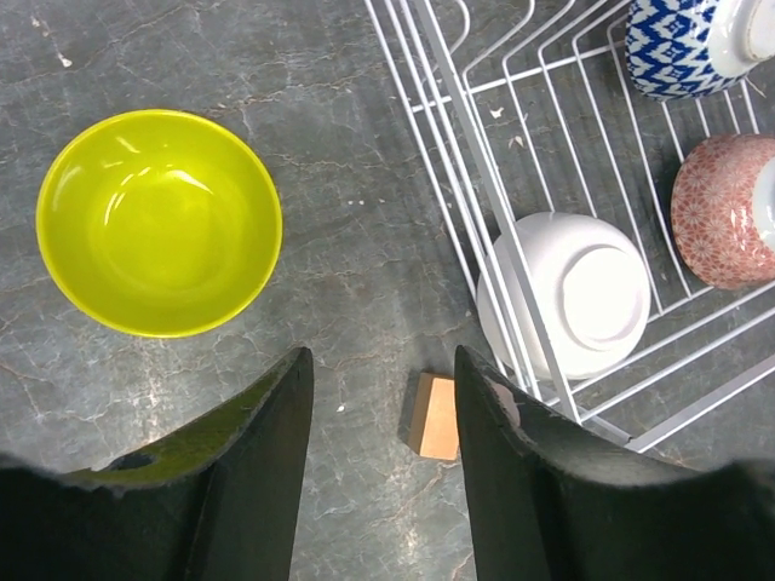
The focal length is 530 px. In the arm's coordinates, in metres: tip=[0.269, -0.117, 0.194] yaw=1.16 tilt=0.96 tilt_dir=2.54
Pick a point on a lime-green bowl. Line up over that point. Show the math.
Lime-green bowl: at (159, 222)
Where the gripper would land: (306, 336)
Error right in the picture ≈ -0.084 m
Error up in the picture ≈ 0.066 m
Picture right, in the arm's axes = (cos(yaw), sin(yaw)) = (cos(1.16), sin(1.16)) = (0.399, 0.917)
Picture up, in the arm's axes = (-sin(yaw), cos(yaw)) = (-0.917, 0.399)
Move = error right × picture right + error up × picture up = -0.084 × (0.399, 0.917) + 0.066 × (-0.917, 0.399) = (-0.094, -0.051) m
Target = tip + move = (0.269, -0.117) + (-0.094, -0.051) = (0.175, -0.168) m
Distance to move = √((-0.094)² + (-0.051)²) = 0.107 m
Lined up before the move (within 0.02 m)? 0.107 ≥ 0.02, so no
